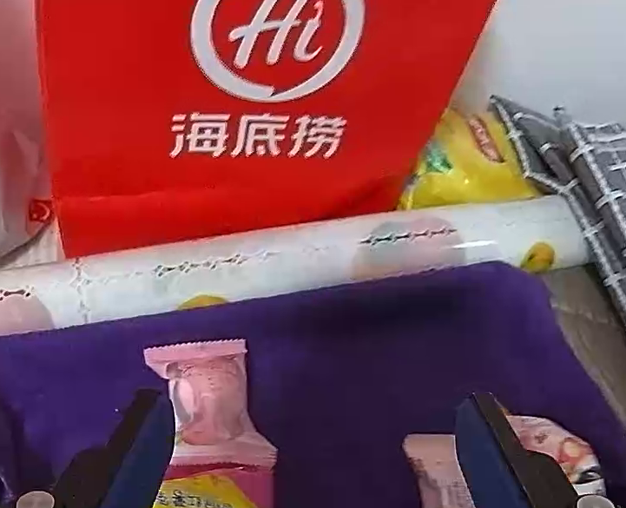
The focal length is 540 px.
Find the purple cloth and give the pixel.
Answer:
(392, 367)

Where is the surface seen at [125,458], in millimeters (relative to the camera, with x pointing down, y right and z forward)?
(36, -34, 87)

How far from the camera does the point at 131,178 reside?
280 millimetres

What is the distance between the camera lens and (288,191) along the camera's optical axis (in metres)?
0.321

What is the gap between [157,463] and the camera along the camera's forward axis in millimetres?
99

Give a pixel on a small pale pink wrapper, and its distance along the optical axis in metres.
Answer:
(444, 506), 0.230 metres

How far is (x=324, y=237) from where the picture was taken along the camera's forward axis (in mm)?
302

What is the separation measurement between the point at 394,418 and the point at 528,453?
0.652 feet

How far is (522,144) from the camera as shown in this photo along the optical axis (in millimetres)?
447

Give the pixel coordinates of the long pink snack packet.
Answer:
[210, 437]

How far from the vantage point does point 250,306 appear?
0.906 ft

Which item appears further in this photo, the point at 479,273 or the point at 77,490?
the point at 479,273

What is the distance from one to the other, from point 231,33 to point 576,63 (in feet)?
1.350

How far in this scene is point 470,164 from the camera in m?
0.402

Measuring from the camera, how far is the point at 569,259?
393 millimetres

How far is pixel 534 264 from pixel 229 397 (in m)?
0.242

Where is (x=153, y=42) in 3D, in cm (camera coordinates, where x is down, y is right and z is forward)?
(-9.7, -7.3, 22.4)

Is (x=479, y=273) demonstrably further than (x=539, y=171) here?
No

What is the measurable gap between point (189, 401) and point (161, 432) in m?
0.144

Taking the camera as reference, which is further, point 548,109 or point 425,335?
point 548,109
